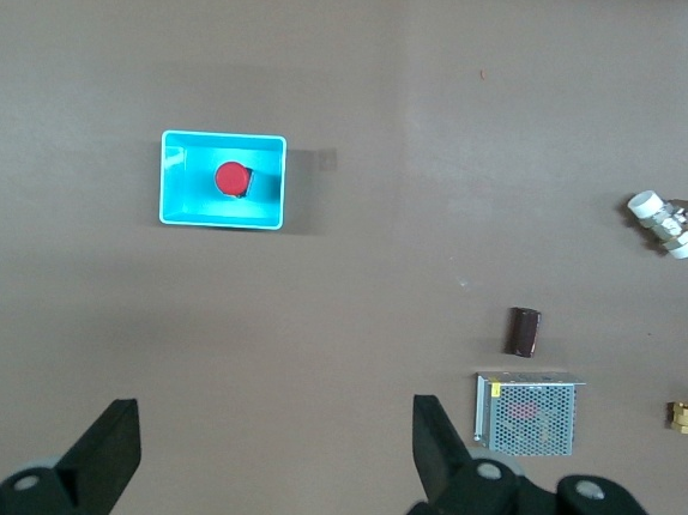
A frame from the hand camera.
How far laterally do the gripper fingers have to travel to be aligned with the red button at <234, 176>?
2.9 inches to the left.
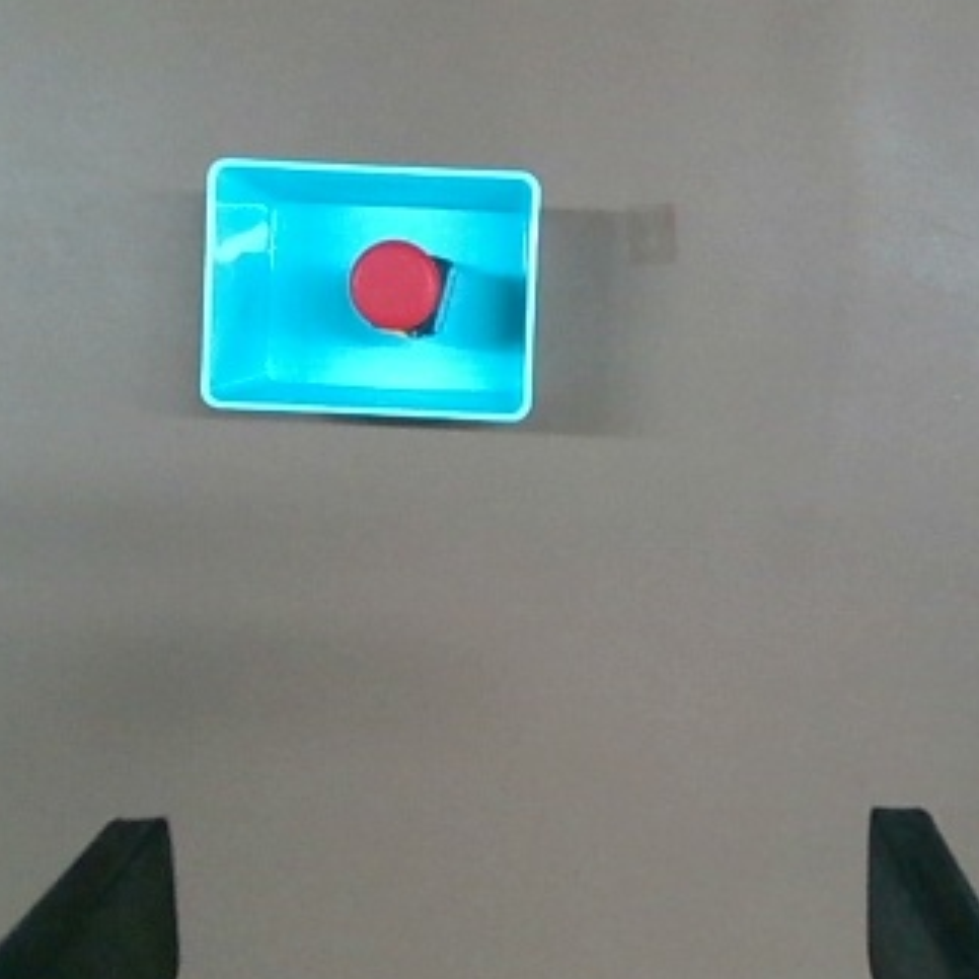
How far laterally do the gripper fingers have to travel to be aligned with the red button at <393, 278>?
3.1 inches to the left.
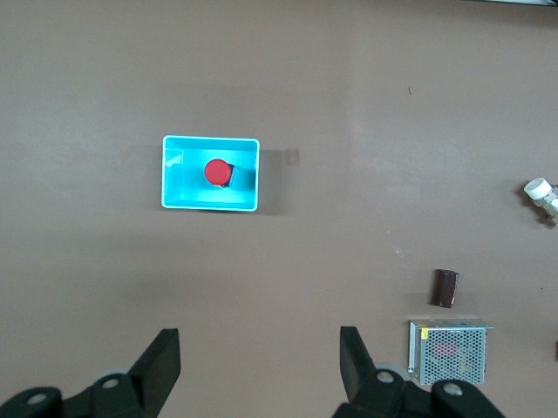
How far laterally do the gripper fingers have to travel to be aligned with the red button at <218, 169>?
3.2 inches to the left.
